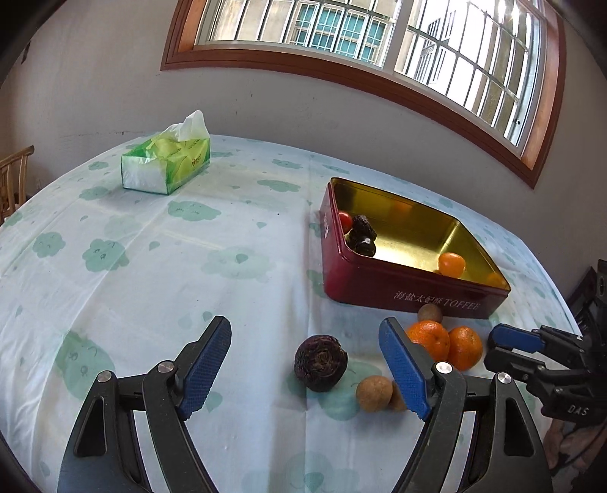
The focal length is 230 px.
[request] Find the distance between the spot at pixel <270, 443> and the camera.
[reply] 100 millimetres.
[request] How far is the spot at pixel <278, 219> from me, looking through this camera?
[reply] 280 millimetres.
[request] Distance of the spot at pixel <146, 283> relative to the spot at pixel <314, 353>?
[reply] 144 millimetres.
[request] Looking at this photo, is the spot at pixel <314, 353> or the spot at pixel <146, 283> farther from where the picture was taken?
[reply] The spot at pixel <146, 283>.
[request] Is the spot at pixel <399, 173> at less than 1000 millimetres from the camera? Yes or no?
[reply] Yes.
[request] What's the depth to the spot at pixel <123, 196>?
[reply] 245 millimetres.
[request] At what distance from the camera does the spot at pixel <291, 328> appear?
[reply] 168 millimetres.
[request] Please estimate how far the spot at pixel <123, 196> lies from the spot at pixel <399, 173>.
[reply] 748 millimetres.
